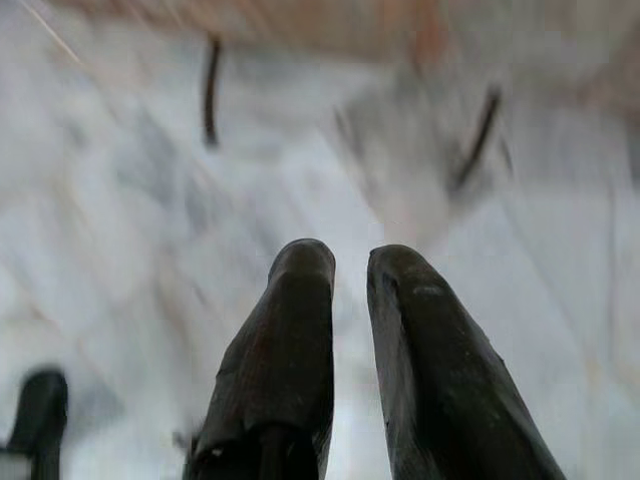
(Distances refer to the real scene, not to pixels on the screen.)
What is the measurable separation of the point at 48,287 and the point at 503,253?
0.797 metres

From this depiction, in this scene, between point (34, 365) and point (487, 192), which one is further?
point (487, 192)

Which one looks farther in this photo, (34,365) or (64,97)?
(64,97)

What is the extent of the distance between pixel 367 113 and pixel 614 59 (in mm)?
407

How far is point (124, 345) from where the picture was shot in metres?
0.648

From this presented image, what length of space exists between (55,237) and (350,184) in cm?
51.7

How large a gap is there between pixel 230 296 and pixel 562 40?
0.581 m

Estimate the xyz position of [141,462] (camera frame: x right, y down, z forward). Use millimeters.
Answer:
(-272, 340, 614)

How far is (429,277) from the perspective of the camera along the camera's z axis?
0.254ft

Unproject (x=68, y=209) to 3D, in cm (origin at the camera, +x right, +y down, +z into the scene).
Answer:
(-43.4, -5.2, 68.7)

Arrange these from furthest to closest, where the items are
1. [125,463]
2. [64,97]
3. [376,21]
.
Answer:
[64,97]
[125,463]
[376,21]

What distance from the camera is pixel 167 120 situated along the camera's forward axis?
2.428 feet

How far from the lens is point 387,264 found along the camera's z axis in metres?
0.085

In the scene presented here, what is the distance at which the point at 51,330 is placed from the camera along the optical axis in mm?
644

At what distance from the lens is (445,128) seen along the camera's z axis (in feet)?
2.592

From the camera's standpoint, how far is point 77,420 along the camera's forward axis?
2.035 ft

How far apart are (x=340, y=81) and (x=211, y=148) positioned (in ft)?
0.963

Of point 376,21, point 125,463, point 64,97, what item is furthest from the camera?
point 64,97

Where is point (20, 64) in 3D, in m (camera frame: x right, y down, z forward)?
(-0.591, -0.347, 0.783)

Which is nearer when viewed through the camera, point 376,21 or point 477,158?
point 376,21

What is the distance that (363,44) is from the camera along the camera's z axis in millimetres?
495

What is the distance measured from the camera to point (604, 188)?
82.5 centimetres

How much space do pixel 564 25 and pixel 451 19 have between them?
0.396ft
